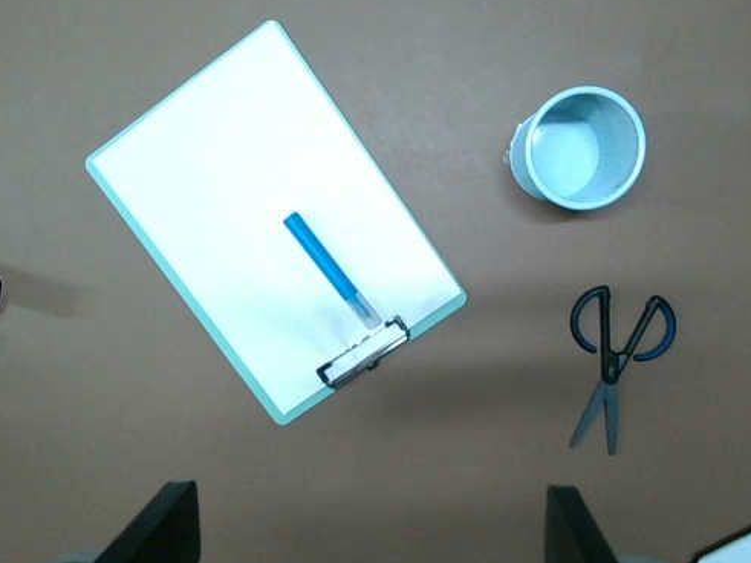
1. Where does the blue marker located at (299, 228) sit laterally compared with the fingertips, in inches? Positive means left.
3.6
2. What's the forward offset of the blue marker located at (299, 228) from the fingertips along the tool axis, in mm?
379
